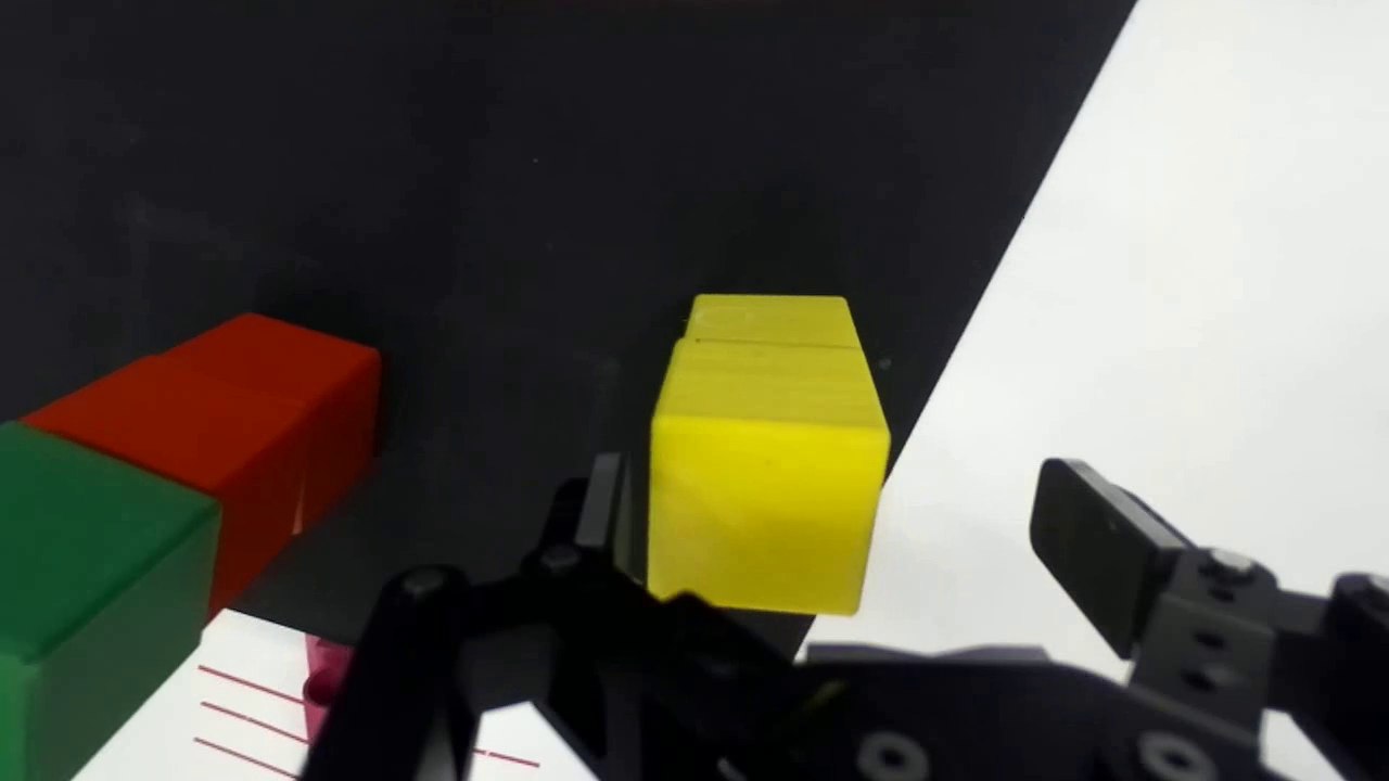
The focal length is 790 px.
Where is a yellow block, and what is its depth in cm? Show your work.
Position in the image: (768, 426)
Edges: (651, 445), (885, 459)
Span in the image = √((885 - 651)² + (459 - 445)²) = 234 px
Real span ≈ 5.0 cm
Distance = focal length · real span / span in the image = 790 · 5.0 / 234 = 16.9 cm
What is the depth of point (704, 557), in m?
0.181
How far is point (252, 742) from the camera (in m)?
0.400
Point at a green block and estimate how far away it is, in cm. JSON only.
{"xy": [109, 533], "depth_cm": 16.4}
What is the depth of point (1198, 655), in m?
0.092
